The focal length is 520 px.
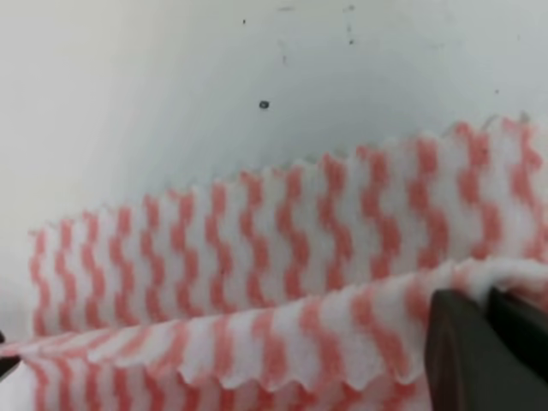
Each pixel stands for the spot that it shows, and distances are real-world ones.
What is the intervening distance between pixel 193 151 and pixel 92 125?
0.053m

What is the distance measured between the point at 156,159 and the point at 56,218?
0.169ft

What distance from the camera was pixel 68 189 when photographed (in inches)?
8.66

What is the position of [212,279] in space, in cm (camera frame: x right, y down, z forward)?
(-1.7, 1.9, 17.1)

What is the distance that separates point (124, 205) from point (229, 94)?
58mm

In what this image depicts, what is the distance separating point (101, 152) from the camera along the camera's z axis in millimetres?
217

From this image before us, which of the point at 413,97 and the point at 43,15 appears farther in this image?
the point at 43,15

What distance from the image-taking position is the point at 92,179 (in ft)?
0.709

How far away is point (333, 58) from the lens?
0.601ft

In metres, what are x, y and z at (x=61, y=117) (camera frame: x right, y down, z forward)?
(-0.089, -0.045, 0.230)

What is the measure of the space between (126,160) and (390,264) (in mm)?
117

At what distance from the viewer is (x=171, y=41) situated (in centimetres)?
21.2

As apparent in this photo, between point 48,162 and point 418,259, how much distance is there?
0.165 metres

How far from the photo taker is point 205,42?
8.09 inches

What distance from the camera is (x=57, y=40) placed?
0.782 ft

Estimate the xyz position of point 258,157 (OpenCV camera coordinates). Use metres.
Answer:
(-0.002, -0.022, 0.186)

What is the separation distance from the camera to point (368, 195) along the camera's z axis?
0.501 feet

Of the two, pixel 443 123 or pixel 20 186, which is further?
pixel 20 186

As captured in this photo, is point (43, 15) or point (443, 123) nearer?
point (443, 123)

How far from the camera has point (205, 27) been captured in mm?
207

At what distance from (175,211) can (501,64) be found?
0.378 ft
